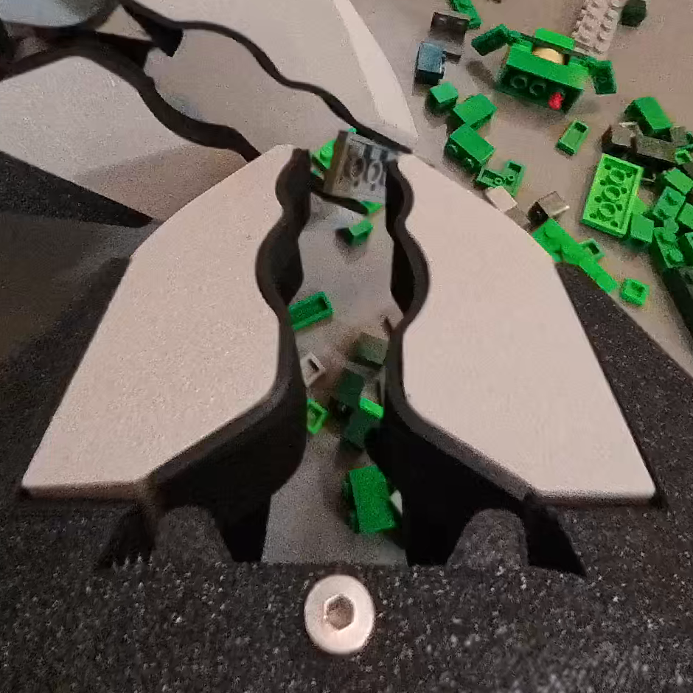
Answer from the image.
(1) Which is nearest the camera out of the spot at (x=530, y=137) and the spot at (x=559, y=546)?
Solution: The spot at (x=559, y=546).
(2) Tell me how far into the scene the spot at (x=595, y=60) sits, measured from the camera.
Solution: About 21.7 centimetres.
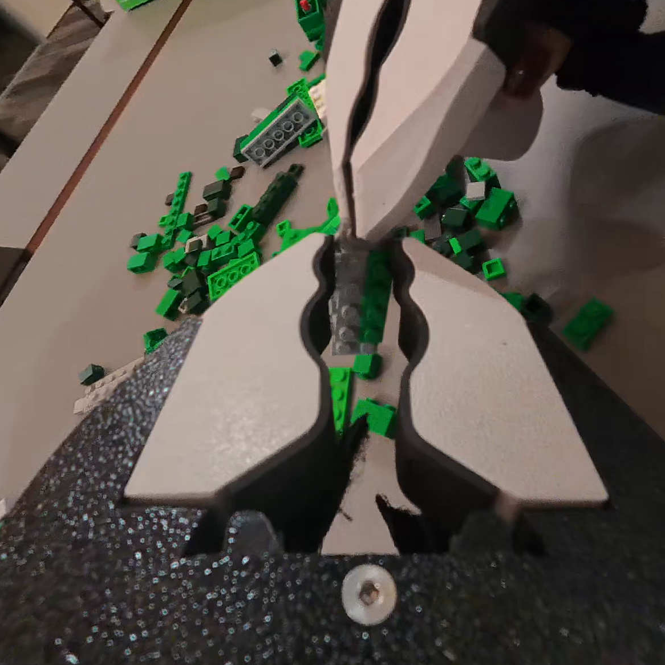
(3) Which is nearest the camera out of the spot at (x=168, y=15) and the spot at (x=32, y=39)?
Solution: The spot at (x=168, y=15).
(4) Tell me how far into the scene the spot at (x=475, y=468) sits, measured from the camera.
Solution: About 6.9 centimetres.
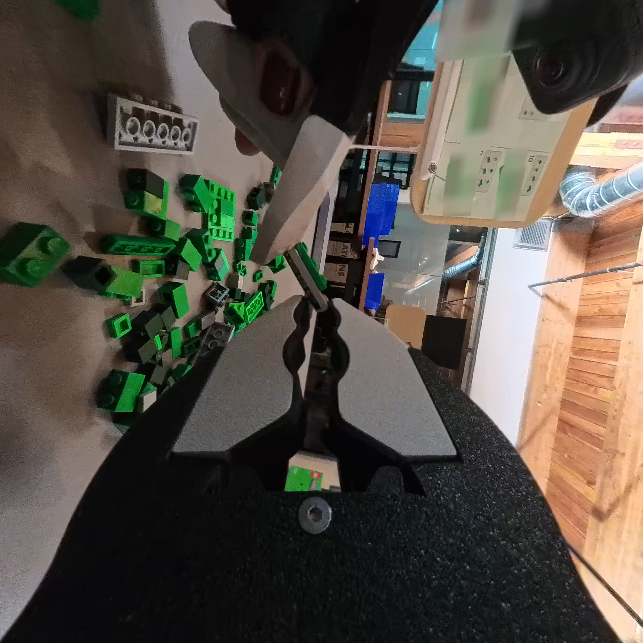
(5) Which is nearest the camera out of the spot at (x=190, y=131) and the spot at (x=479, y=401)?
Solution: The spot at (x=190, y=131).
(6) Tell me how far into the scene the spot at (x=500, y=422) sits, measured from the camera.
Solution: About 368.1 centimetres.
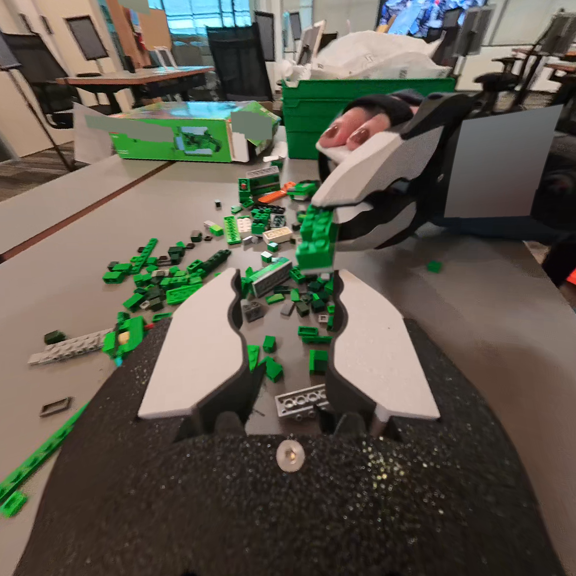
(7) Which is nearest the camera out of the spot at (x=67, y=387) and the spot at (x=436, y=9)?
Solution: The spot at (x=67, y=387).
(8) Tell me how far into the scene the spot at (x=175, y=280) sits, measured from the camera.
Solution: About 23.8 centimetres.
